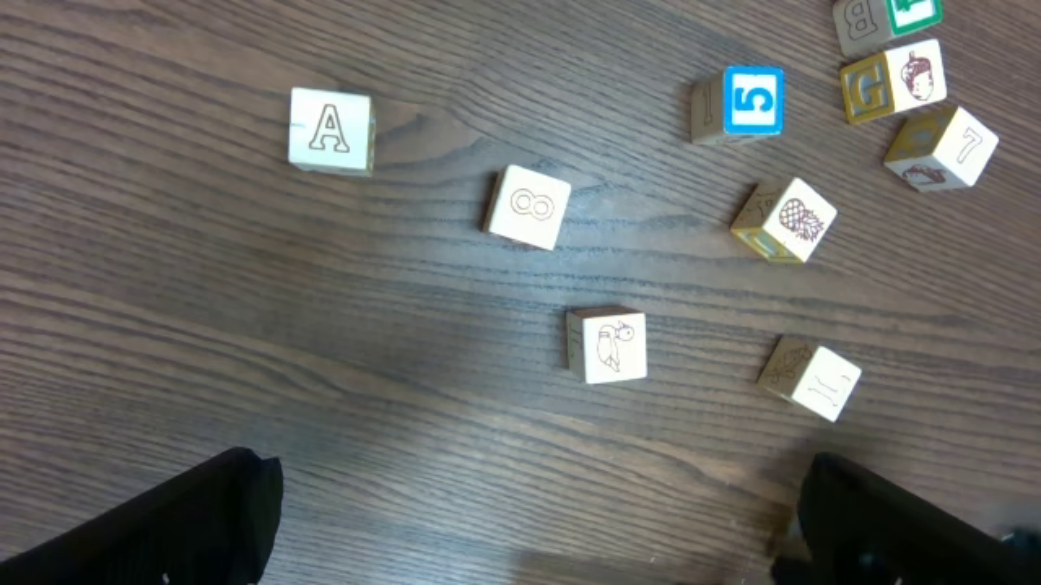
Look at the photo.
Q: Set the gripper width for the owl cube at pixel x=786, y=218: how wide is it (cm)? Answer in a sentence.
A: A grasp on the owl cube at pixel x=786, y=218 requires a jaw opening of about 3.9 centimeters.
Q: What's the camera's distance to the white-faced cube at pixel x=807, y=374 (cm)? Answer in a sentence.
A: Relative to the camera, the white-faced cube at pixel x=807, y=374 sits at a depth of 26.0 centimeters.
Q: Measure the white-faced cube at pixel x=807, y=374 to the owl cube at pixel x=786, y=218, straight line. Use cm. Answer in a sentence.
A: The distance of the white-faced cube at pixel x=807, y=374 from the owl cube at pixel x=786, y=218 is about 7.8 centimeters.
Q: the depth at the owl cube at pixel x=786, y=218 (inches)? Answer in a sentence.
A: From where the picture was taken, the owl cube at pixel x=786, y=218 is about 9.9 inches away.
